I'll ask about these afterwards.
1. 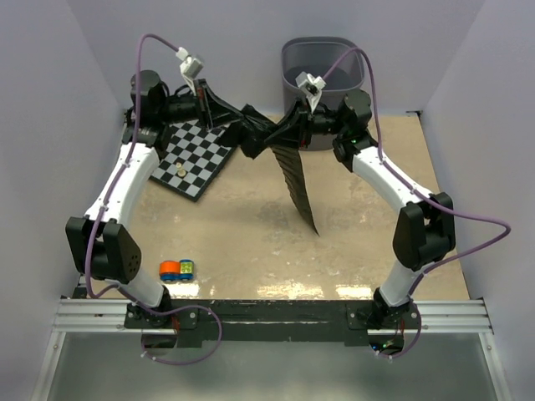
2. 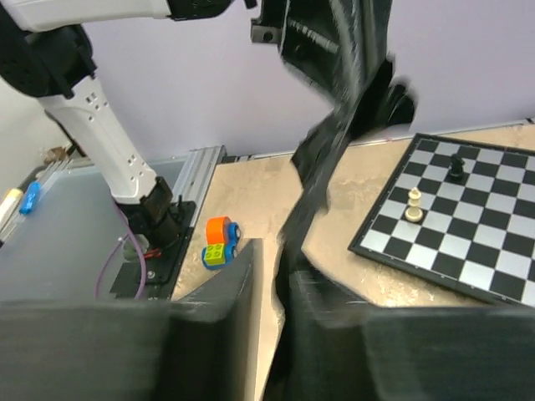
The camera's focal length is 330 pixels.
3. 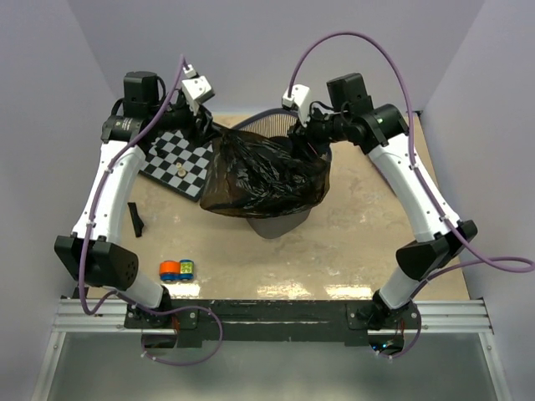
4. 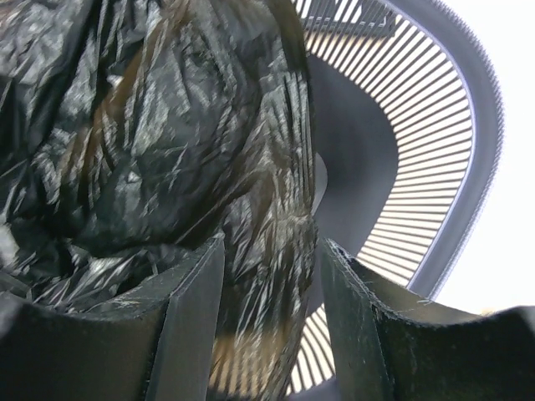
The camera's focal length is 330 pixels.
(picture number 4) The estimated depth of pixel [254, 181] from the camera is 18.3 cm.
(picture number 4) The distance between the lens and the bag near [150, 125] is 14.9 cm.
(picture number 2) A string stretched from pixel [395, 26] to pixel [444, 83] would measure 16.1 cm.
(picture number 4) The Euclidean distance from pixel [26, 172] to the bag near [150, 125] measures 6.1 cm.
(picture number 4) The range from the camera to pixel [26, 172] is 14.8 cm.
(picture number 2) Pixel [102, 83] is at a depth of 74.6 cm.
